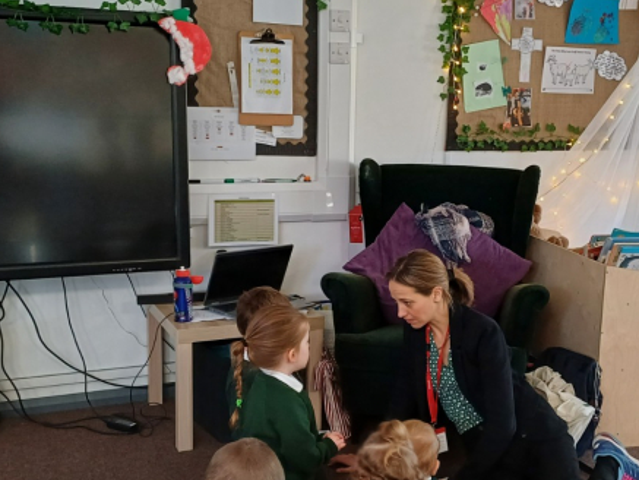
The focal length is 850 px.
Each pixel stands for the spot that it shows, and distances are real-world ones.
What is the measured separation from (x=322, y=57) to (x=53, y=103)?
1.24 meters

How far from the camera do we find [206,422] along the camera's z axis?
353cm

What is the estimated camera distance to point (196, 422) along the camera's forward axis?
3.64 meters

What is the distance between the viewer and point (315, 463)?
244 cm

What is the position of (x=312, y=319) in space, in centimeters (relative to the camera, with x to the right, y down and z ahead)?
(-3, 32, 347)

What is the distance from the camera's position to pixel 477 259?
11.7ft

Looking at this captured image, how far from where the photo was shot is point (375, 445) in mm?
1951

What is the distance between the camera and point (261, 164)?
3960mm

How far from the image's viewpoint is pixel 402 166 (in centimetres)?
397

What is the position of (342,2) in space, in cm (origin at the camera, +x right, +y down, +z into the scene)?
(11, -110, 392)

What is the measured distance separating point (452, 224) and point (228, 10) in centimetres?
137

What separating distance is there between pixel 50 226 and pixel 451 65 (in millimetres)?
2060

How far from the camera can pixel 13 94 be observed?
3267 mm

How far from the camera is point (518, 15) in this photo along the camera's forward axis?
4.30 metres

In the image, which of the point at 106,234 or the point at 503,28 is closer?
the point at 106,234

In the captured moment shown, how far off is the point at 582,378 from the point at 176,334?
5.14 feet

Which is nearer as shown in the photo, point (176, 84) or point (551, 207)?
point (176, 84)

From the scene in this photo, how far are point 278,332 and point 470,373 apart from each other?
644mm

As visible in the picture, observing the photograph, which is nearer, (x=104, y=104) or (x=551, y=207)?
(x=104, y=104)

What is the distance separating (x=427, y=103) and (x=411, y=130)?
0.16 m

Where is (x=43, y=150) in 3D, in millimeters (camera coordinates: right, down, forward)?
(-1047, -343, 3333)
